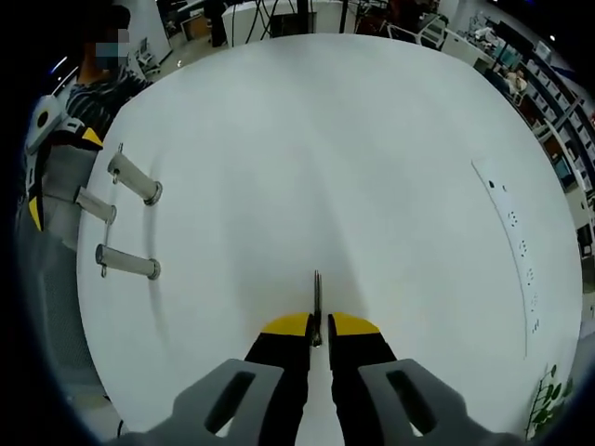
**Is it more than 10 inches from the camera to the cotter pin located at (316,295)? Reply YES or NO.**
NO

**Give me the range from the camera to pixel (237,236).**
Roughly 0.140 metres

